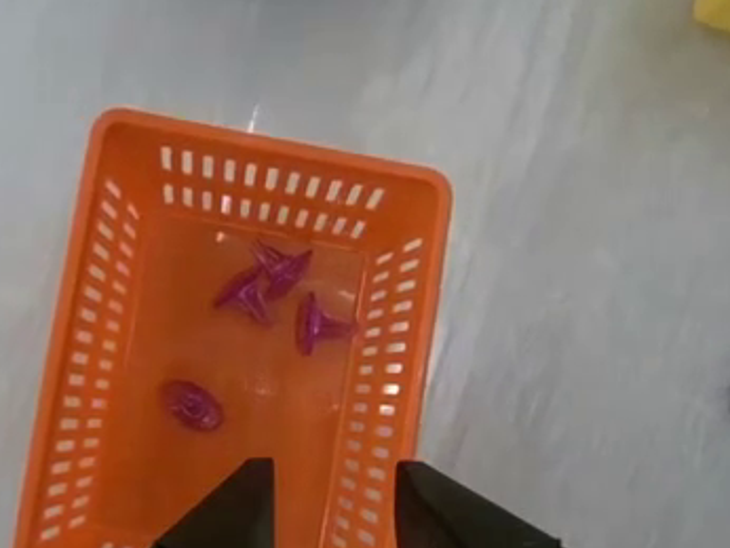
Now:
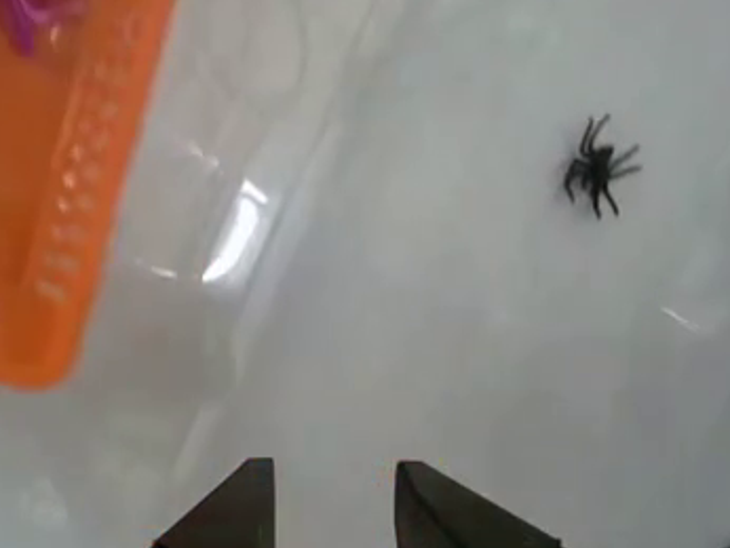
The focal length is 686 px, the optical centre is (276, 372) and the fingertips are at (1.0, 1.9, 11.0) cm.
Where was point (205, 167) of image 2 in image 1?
[444, 458]
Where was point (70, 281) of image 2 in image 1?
out of view
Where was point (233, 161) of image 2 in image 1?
[466, 435]
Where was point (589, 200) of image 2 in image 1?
out of view
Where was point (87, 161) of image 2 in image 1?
[367, 451]
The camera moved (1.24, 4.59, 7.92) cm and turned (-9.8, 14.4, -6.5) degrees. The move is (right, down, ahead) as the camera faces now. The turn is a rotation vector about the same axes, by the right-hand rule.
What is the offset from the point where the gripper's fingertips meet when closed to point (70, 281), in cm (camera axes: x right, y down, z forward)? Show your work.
Same point in image 1: out of view, so can't triangulate
Depth by eye ≈ 14.1 cm
Right of the camera = (x − centre x) × depth / focal length = (70 − 276) × 14.1 / 686 = -4.2 cm
Down from the camera = (y − centre y) × depth / focal length = (281 − 372) × 14.1 / 686 = -1.9 cm
From the fingertips = (right, down, depth) − fingertips = (-4.2, -1.9, 14.1) − (1.0, 1.9, 11.0) = (-5.2, -3.8, 3.1) cm
If I closed now, would that point be between the fingertips? no
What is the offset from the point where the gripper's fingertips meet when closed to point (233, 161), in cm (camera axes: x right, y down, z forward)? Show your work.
Same point in image 1: (466, 435)
Lens distortion: small
Corrected for the turn = (466, 435) rotated by (9.8, -14.4, 6.5) degrees = (287, 328)
Parallax in y = 328 − 161 = 167 px
Pixels from centre = 328 − 372 = -44 px
Depth = (focal length × move down − pixels from centre × move ahead) / parallax = (686 × 4.59 − (-44) × 7.92) / 167 = (3148.74 − (-348.48)) / 167 = 3497.22 / 167 = 20.9 cm
Right of the camera = (x − centre x) × depth / focal length = (233 − 276) × 20.9 / 686 = -1.3 cm
Down from the camera = (y − centre y) × depth / focal length = (161 − 372) × 20.9 / 686 = -6.4 cm
From the fingertips = (right, down, depth) − fingertips = (-1.3, -6.4, 20.9) − (1.0, 1.9, 11.0) = (-2.3, -8.3, 9.9) cm
If I closed now, would that point be between the fingertips? no
